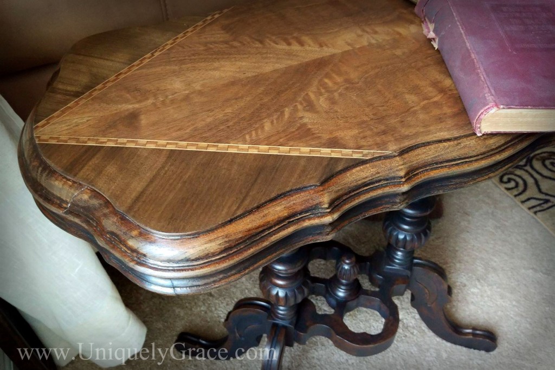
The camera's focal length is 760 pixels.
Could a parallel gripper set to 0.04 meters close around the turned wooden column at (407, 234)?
no
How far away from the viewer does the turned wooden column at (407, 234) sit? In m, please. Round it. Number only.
1.2
